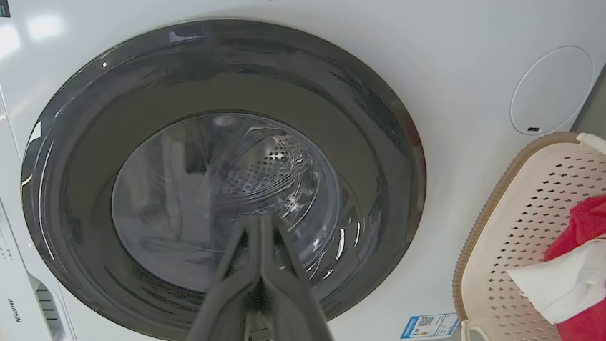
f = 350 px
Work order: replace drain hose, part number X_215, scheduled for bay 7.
**How far off is the surface at column 37, row 49 from whoever took this picture? No need to be exact.**
Maybe 288 mm.

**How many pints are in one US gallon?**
8 pints

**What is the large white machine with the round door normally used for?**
Washing clothes

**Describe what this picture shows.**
A gripper is in front of the closed, dark-rimmed round door of a white washing machine, with a basket holding red and white cloth to the right.

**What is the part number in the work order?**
X_215

**Can you measure the basket at pixel column 497, row 314 to the surface at column 118, row 61? No need to be exact.**
527 mm or so.

**Tell me which of the surface at column 118, row 61 and the basket at pixel column 497, row 314 sits nearer to the lens.**
It looks like the surface at column 118, row 61 is nearer.

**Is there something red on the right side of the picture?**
Yes, there is a red cloth on the right side.

**Find the depth of the surface at column 418, row 78. No need to be exact.**
Somewhere near 363 mm.

